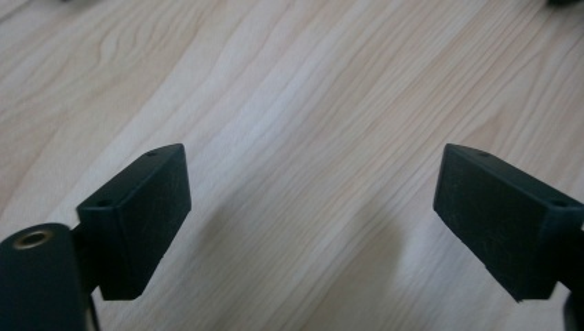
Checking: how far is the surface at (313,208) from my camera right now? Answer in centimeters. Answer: 11.5 centimeters
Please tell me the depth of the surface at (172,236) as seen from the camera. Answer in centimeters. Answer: 8.4 centimeters
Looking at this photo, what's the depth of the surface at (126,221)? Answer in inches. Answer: 2.5 inches
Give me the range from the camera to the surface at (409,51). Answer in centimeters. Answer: 14.6 centimeters
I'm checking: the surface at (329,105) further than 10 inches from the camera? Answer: no
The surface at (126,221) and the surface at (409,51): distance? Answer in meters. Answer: 0.142 meters
